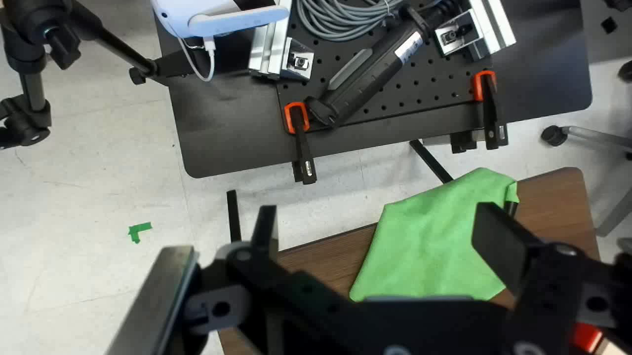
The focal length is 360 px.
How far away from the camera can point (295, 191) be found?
1301 millimetres

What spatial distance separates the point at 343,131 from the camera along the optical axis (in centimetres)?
53.0

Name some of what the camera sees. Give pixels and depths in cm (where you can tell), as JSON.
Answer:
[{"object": "box", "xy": [587, 337]}, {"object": "black cart", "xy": [232, 133], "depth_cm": 51.6}]

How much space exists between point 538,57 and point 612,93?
1192mm

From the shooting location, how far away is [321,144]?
52.9 cm

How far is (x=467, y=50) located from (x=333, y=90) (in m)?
0.22

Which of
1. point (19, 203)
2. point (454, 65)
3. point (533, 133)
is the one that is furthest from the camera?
point (533, 133)

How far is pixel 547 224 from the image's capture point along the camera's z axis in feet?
1.99

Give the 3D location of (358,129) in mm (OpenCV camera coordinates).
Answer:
(60, -72, 532)

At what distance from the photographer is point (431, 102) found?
1.725ft

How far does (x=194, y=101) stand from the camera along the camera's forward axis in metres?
0.51

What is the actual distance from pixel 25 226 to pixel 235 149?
1.10 meters

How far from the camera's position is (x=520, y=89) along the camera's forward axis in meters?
0.56

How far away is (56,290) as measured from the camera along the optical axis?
3.997 ft

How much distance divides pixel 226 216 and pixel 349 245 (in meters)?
0.79

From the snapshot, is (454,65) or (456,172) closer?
(454,65)

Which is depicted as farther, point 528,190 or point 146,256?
point 146,256

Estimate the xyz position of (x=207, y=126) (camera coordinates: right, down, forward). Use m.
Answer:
(-0.155, -0.074, 0.512)
